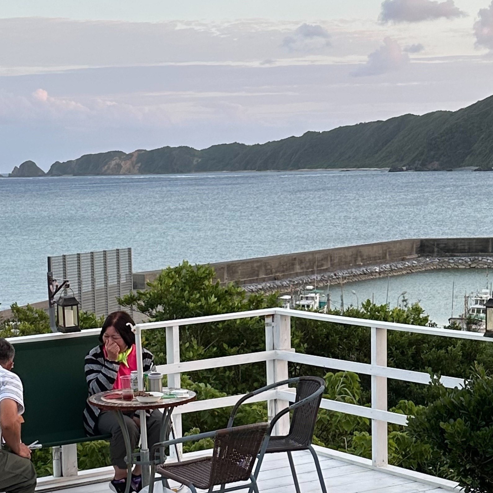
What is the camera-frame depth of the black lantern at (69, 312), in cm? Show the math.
Edge pixels: (68, 285), (69, 332)
Actual span parallel to the image plane ≈ 26.4 cm
Apparent span = √((69 - 68)² + (332 - 285)²) = 47 px
Focal length ≈ 930 px
Distance = focal length · actual span / apparent span = 930 · 26.4 / 47 = 522.4 cm
